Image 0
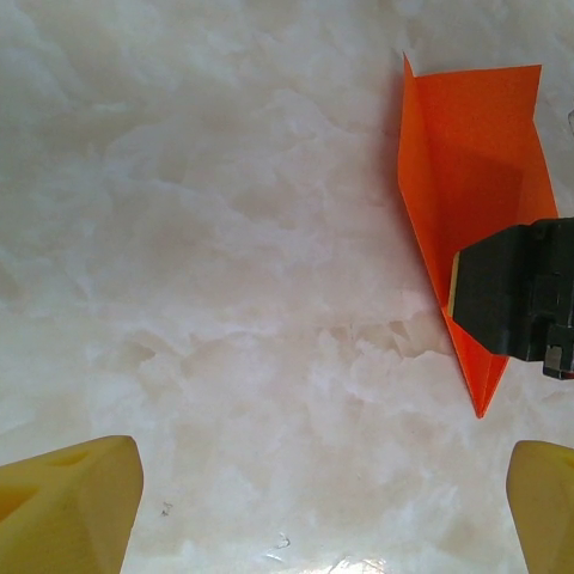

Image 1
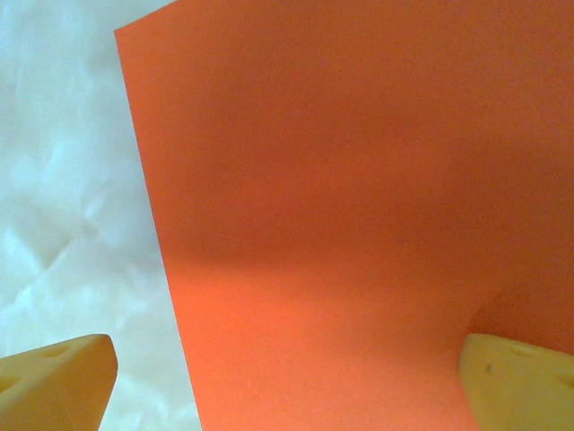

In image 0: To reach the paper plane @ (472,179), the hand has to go right.
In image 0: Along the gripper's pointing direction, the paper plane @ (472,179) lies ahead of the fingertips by 206 mm.
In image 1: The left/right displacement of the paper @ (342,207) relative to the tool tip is 15 mm right.
